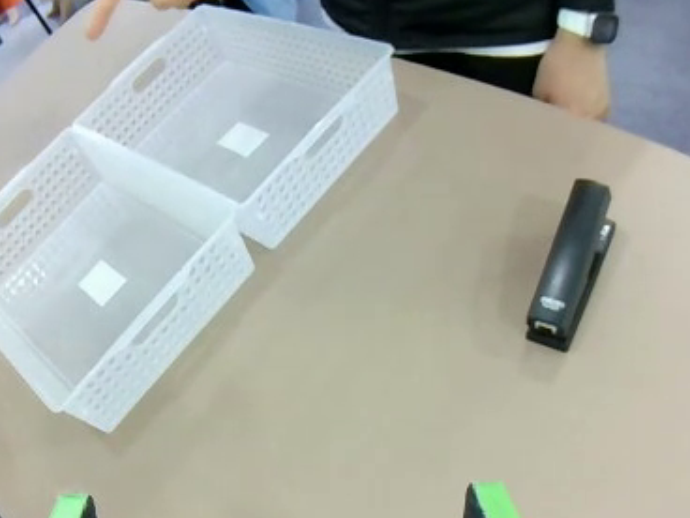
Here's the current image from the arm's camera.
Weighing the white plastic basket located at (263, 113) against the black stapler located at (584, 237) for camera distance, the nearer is the black stapler.
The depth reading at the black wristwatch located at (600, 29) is 0.586 m.
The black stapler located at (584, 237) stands 0.058 m high.
